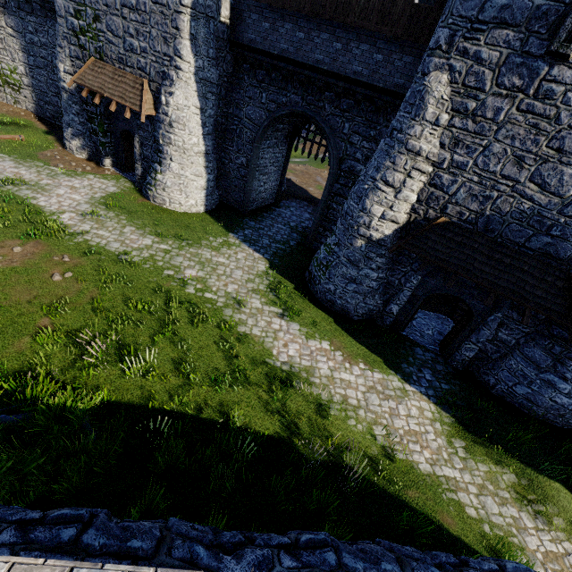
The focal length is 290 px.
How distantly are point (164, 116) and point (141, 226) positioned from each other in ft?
18.4

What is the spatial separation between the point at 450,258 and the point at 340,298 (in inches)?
179

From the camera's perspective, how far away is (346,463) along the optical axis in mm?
7789

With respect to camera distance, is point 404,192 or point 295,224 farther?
point 295,224

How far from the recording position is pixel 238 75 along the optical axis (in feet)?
50.3

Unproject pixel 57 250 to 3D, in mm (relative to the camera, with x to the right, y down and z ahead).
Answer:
(-9201, -1422, 11523)

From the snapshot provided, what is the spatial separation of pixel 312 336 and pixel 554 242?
8541 mm

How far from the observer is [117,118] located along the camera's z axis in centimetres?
1725

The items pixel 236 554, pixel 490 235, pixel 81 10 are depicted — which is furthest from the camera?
pixel 81 10

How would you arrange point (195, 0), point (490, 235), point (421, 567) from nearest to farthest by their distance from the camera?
point (421, 567), point (490, 235), point (195, 0)

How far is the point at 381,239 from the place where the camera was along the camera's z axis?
37.0 feet

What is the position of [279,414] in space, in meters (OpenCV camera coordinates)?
(-0.20, 3.82, 8.51)

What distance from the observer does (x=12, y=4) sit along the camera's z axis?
720 inches

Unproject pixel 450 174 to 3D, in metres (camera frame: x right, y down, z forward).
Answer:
(5.60, -3.78, 9.72)

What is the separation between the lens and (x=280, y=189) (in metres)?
21.2

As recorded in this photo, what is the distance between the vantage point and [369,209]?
10.9 metres

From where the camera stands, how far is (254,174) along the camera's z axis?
682 inches

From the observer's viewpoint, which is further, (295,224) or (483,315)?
(295,224)

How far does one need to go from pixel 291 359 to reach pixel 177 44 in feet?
47.9

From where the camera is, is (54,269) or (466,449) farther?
(54,269)

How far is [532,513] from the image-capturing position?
8008 mm

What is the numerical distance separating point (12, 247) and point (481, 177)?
17.1 metres

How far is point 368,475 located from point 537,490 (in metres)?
5.60
